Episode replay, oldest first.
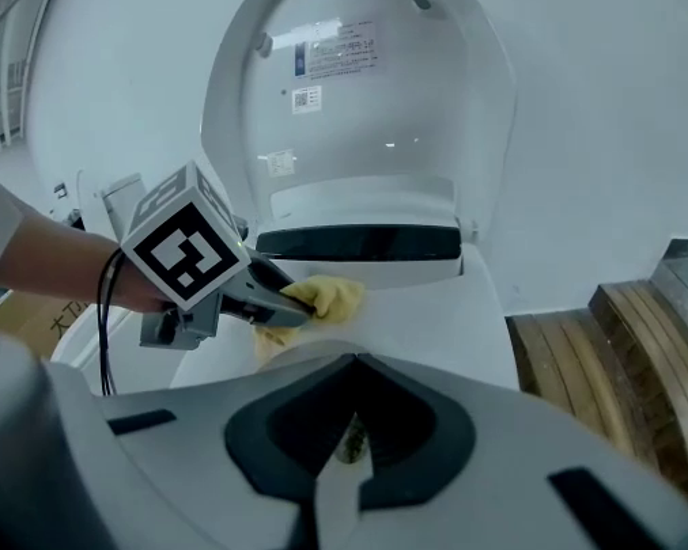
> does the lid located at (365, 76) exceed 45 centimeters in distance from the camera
no
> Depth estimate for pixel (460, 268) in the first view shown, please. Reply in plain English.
The camera is separated from pixel (460, 268) in the first view shown by 23 centimeters.
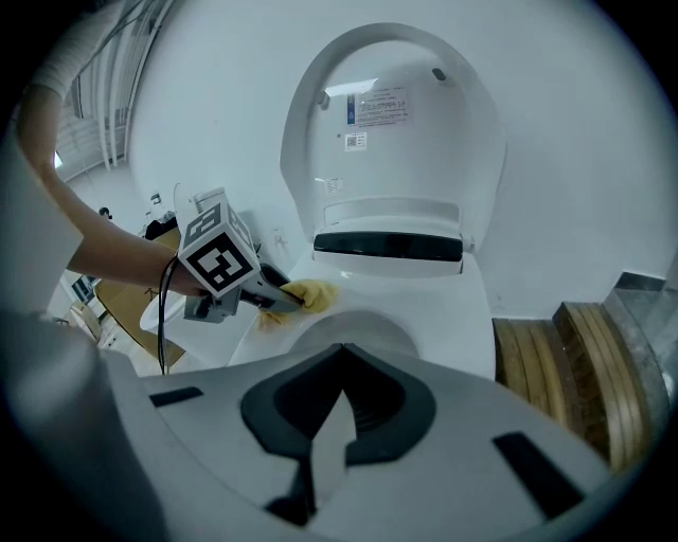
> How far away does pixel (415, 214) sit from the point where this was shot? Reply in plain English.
The camera depth at pixel (415, 214) is 31 centimeters.
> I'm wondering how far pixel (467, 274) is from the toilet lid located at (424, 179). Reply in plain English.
The distance of the toilet lid located at (424, 179) from pixel (467, 274) is about 20 centimeters.
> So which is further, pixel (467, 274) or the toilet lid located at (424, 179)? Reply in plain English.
Of the two, pixel (467, 274) and the toilet lid located at (424, 179), the farther is the toilet lid located at (424, 179).
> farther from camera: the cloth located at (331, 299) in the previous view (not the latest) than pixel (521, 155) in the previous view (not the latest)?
no
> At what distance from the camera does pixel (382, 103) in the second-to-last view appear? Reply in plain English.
Pixel (382, 103) in the second-to-last view appears at a camera distance of 23 centimeters.
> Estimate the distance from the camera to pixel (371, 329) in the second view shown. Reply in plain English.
The camera sees pixel (371, 329) in the second view shown at a depth of 36 centimeters.
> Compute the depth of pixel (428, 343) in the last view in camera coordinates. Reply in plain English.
Along the camera's viewing axis, pixel (428, 343) in the last view is 19 centimeters out.
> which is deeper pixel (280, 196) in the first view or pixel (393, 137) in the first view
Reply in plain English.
Of pixel (280, 196) in the first view and pixel (393, 137) in the first view, the one with the larger depth is pixel (280, 196) in the first view.
